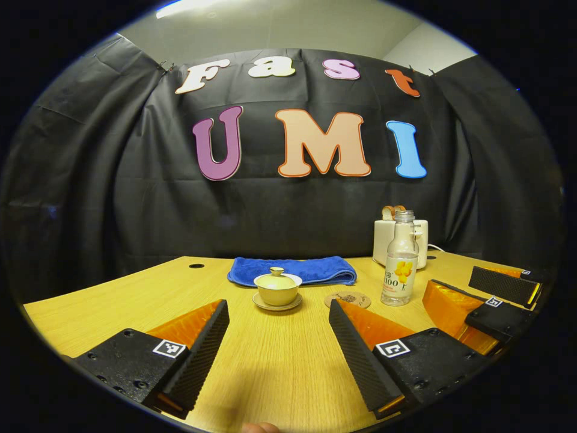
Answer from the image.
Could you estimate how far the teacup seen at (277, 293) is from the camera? 279 mm
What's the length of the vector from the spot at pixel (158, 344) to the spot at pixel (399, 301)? 358 mm
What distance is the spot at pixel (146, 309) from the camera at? 233 mm
